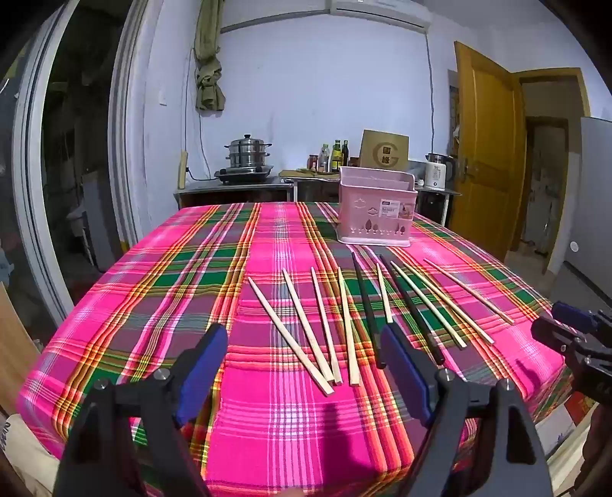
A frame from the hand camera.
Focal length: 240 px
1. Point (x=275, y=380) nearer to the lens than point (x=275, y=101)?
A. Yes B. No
A
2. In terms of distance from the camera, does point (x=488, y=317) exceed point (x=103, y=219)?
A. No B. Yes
A
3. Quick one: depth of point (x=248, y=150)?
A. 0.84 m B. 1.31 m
B
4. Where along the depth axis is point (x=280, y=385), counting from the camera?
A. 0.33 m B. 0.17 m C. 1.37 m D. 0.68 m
B
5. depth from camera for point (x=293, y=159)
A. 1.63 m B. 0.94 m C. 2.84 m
A
